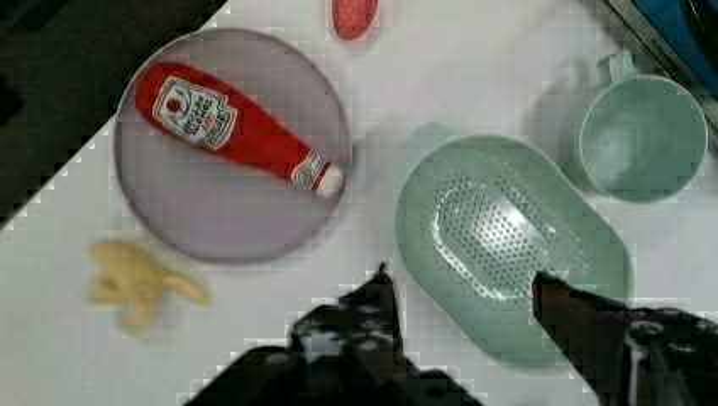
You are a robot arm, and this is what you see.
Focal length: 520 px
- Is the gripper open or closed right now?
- Open
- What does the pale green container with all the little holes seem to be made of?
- Plastic
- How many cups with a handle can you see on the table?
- One
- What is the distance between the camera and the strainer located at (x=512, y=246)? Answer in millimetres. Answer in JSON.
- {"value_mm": 557}
